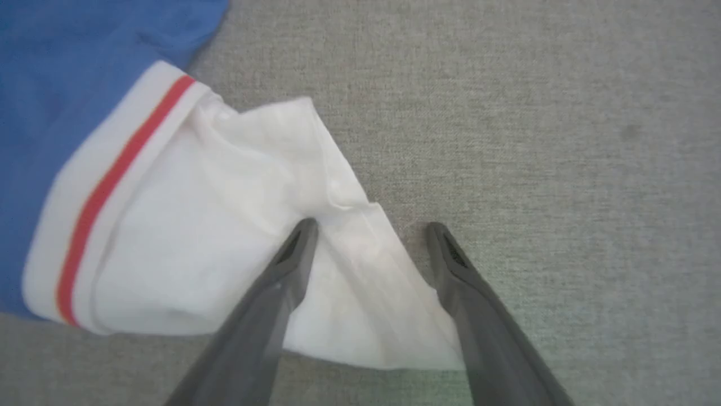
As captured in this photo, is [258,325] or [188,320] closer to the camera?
[258,325]

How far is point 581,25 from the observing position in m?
0.113

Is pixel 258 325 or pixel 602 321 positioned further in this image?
pixel 602 321

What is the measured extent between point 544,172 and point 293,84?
0.101 metres

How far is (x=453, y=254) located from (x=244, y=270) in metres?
0.069

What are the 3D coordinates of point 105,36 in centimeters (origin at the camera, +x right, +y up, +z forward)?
(-10.6, 6.9, 11.0)

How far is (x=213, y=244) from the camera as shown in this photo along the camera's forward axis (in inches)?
3.66

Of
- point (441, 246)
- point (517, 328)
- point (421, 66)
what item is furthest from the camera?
point (421, 66)

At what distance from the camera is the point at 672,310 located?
9.5 centimetres

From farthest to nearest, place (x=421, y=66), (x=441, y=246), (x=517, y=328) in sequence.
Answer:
(x=421, y=66) → (x=441, y=246) → (x=517, y=328)

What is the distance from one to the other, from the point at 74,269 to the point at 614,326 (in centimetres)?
17.7

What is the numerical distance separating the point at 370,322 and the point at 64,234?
9.7 centimetres

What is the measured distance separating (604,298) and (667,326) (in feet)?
0.089

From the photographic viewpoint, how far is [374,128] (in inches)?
4.15

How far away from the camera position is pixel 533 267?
0.097m

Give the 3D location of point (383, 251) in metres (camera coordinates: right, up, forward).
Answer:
(0.008, -0.017, 0.095)

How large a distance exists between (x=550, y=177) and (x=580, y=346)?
0.060 metres

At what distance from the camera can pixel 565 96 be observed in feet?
0.348

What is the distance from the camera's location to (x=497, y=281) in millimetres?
97

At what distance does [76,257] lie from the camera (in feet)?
0.258

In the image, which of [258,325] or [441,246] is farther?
[441,246]

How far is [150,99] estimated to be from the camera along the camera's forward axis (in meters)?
0.090

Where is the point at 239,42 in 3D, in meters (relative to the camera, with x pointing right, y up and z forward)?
(-0.050, 0.066, 0.114)
